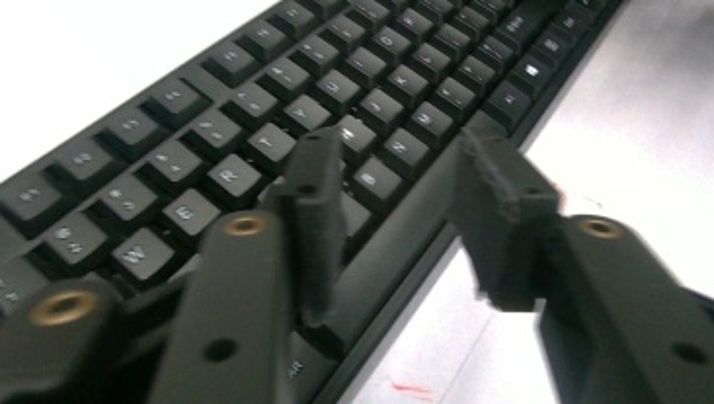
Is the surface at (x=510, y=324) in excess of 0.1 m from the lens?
Yes.
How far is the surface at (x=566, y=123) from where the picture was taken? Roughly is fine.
~0.20 m.
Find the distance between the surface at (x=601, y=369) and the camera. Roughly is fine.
~0.06 m.
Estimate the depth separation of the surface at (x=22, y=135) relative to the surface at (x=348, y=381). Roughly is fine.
~0.04 m.
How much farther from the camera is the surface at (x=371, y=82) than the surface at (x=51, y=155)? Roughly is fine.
~0.03 m.
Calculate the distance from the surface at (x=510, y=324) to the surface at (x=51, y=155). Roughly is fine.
~0.17 m.
